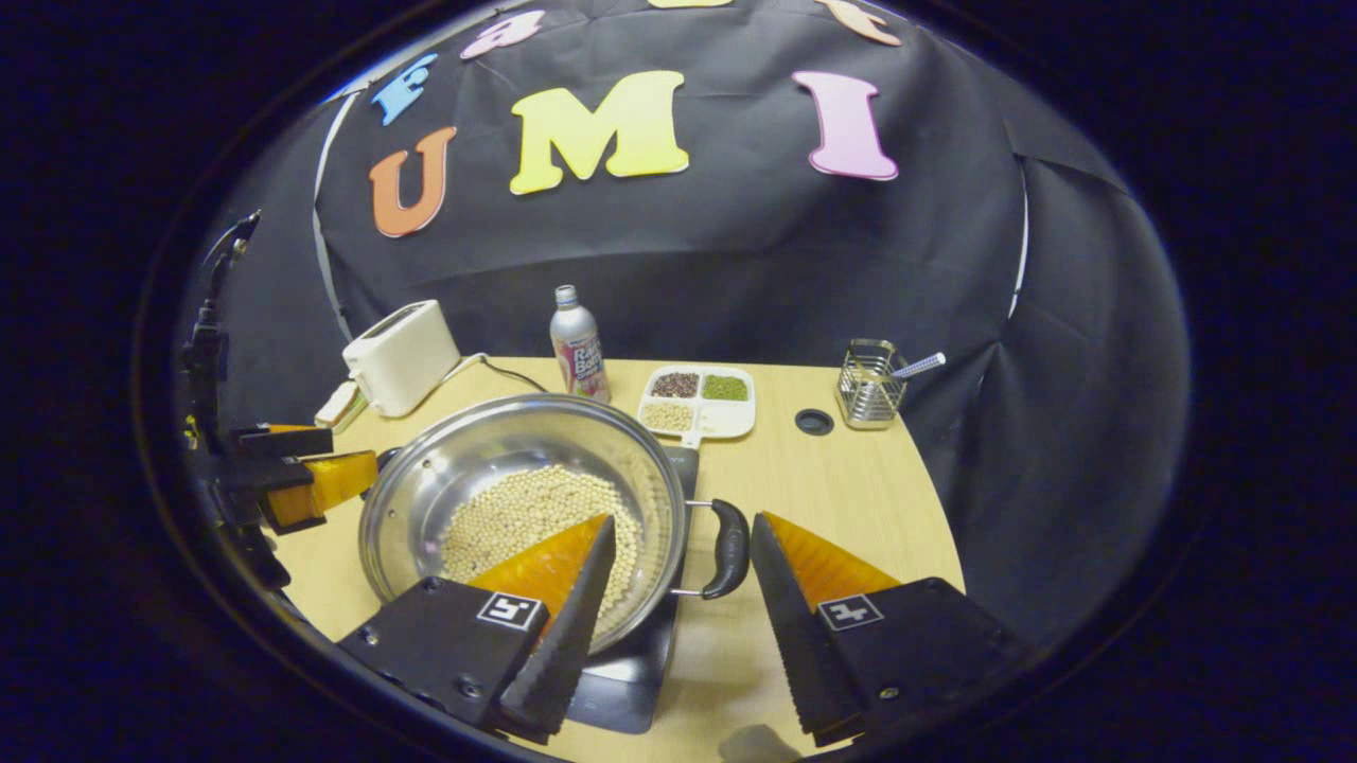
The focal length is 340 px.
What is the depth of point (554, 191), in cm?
50.2
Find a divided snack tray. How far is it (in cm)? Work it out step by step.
Pixel: (723, 417)
Edges: (638, 406), (755, 406)
Apparent span = 755 - 638 = 117 px
Actual span ~ 15.6 cm
Depth = focal length * actual span / apparent span = 340 * 15.6 / 117 = 45.3 cm
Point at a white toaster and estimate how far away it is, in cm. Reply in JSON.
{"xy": [403, 353], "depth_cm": 43.9}
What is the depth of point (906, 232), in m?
0.45
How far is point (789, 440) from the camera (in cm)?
39.1
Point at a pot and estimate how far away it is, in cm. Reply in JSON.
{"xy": [521, 432], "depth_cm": 26.6}
